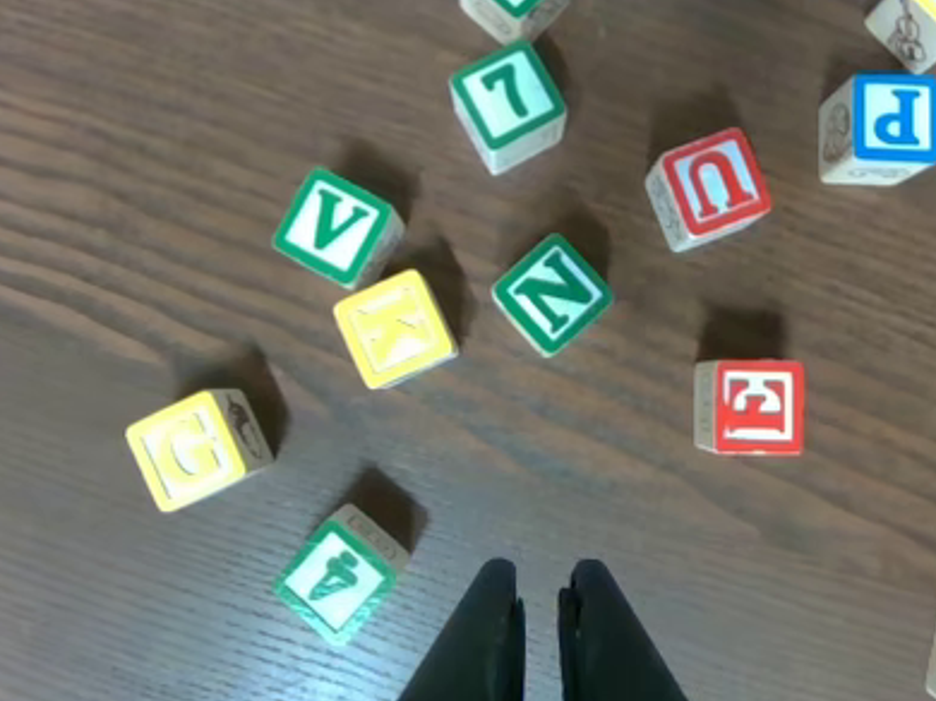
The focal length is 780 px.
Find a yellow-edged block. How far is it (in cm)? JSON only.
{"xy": [390, 318], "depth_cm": 25.1}
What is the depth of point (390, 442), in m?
0.28
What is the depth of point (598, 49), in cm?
29.0
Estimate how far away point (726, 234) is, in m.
0.28
